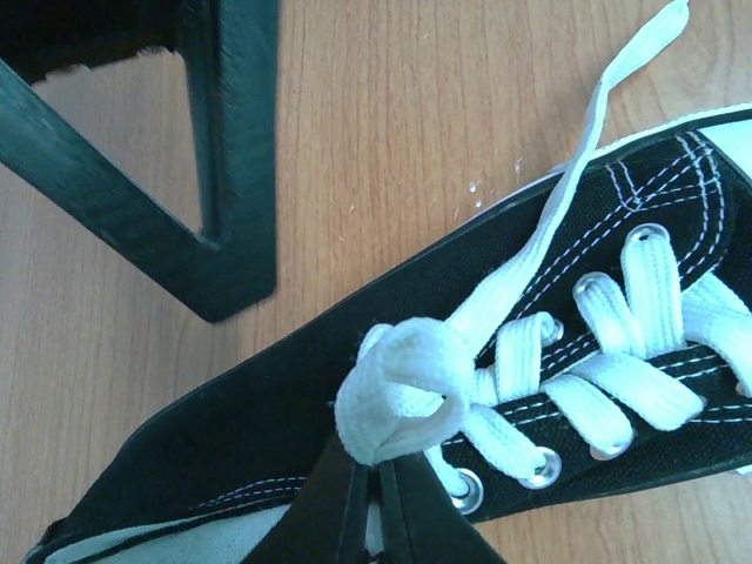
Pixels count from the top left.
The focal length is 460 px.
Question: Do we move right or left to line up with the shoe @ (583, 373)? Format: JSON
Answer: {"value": "right"}

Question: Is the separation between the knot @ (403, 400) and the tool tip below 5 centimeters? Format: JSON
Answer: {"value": true}

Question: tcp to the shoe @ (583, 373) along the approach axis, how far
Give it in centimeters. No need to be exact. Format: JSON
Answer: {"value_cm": 1}

